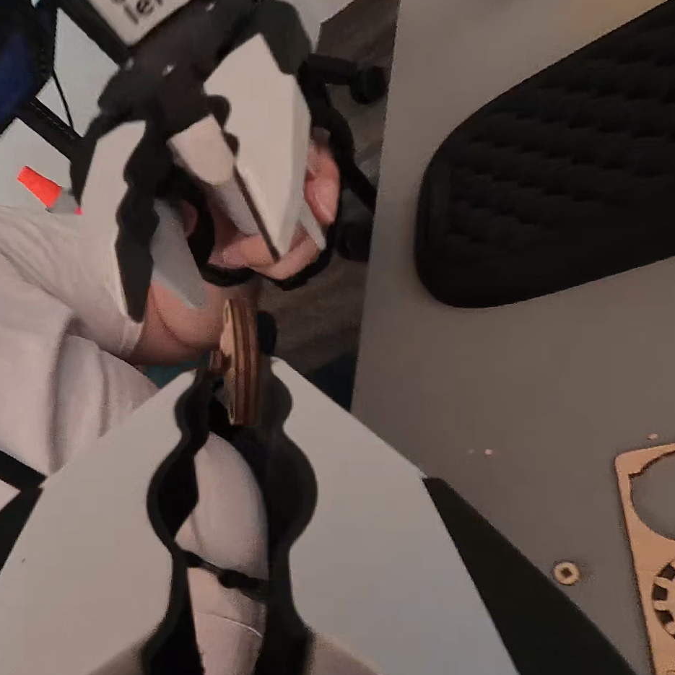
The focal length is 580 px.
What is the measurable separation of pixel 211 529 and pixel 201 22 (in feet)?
0.92

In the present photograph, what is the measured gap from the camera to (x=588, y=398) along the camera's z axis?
0.23 metres

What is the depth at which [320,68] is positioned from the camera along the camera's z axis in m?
2.05

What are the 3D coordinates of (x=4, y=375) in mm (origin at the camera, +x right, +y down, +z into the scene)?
(-204, 25, 324)

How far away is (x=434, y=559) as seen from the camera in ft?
0.27

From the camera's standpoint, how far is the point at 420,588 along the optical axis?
7.6 cm

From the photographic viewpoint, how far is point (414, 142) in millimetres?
398

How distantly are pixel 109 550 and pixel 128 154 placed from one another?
16.3cm

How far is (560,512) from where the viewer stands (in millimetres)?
215

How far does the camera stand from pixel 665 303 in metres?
0.24

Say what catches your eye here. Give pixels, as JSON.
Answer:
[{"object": "tiny wooden ring", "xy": [566, 573]}]

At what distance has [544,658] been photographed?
0.07 meters

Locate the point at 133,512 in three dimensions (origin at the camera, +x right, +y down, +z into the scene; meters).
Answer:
(-0.031, 0.027, 0.082)
